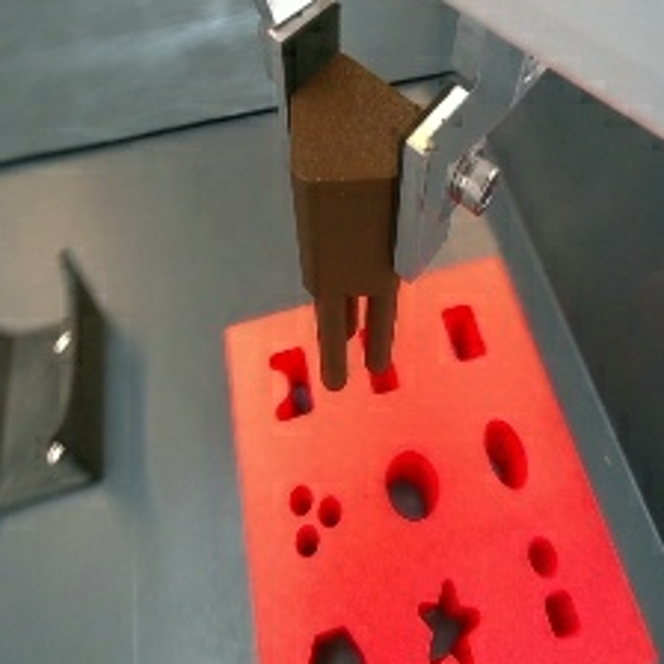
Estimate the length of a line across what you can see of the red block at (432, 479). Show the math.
Physical span ≈ 22.8 cm
Endpoints: (245, 499), (578, 464)
Span in the image = √((578 − 245)² + (499 − 464)²) = 335 px
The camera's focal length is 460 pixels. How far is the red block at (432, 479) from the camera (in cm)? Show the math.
Distance = focal length × physical span / span in the image = 460 × 22.8 / 335 = 31.3 cm
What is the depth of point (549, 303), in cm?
42.8
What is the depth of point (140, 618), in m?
0.322
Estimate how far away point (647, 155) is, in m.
0.331
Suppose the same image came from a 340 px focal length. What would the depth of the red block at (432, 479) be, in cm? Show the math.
Distance = focal length × physical span / span in the image = 340 × 22.8 / 335 = 23.1 cm
